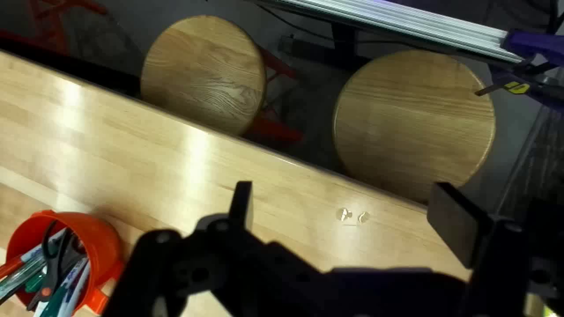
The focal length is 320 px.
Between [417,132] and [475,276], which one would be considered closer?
[475,276]

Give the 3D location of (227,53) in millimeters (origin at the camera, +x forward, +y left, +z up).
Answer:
(765, 130, 250)

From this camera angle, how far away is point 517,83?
473 mm

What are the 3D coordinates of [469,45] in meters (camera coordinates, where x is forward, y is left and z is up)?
(0.406, -0.234, 0.144)

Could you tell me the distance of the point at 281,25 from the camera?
1.37 metres

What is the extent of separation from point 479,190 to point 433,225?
1.38 m

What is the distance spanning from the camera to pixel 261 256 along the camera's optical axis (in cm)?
9.1

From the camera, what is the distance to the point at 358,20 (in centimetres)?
44.8

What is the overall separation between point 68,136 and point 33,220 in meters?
0.14

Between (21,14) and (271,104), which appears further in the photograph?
(21,14)

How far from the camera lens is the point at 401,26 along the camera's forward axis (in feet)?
1.40

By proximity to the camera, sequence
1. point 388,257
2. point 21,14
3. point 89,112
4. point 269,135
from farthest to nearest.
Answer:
point 21,14 > point 269,135 > point 89,112 > point 388,257

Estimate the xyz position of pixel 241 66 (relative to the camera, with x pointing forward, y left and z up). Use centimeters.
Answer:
(75.9, 9.6, 21.8)

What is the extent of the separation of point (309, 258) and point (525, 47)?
1.195ft

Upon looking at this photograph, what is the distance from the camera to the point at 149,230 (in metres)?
0.49

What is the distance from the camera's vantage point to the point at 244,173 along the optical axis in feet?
1.45

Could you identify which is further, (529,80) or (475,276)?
(529,80)

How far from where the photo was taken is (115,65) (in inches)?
61.19

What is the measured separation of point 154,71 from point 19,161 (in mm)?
378

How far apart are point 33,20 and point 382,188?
1.77 meters

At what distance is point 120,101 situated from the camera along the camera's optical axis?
0.48 m

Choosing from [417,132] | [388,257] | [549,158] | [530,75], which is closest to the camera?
[388,257]

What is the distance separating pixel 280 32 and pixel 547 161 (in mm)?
1185
